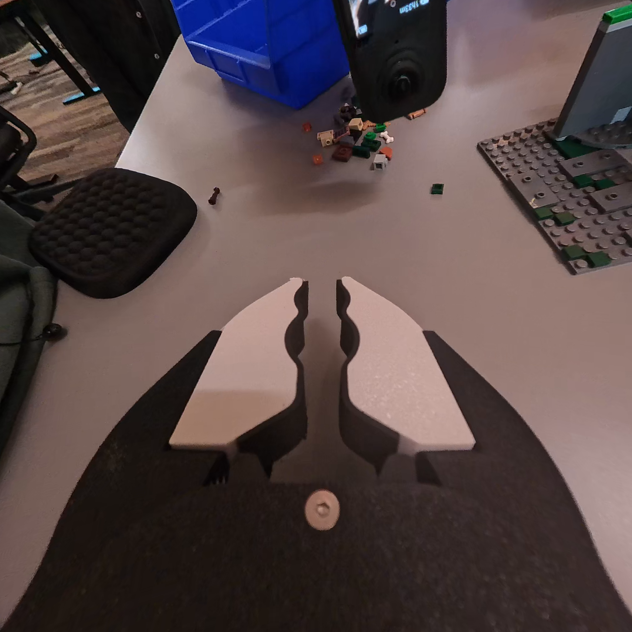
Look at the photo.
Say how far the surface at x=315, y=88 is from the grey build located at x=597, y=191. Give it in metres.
0.274 metres
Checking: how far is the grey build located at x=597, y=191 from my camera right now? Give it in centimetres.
17.2 centimetres
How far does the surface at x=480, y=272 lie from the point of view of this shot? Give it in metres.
0.177 metres
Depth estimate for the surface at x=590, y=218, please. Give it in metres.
0.169 metres
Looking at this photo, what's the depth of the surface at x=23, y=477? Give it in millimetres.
198 millimetres
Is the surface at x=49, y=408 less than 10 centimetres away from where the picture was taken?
no
